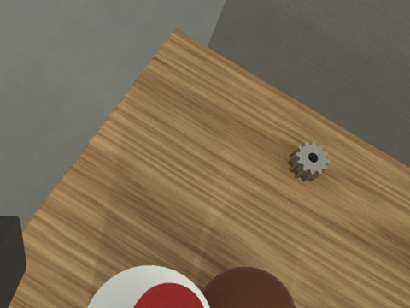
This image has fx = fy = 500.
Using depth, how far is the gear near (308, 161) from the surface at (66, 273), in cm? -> 22.8 centimetres
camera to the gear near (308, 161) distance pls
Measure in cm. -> 45.5 centimetres
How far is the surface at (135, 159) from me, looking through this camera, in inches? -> 17.3 inches
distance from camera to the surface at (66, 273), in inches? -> 15.3 inches
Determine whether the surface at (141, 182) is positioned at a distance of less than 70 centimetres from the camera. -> yes
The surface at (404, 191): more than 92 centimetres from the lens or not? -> no
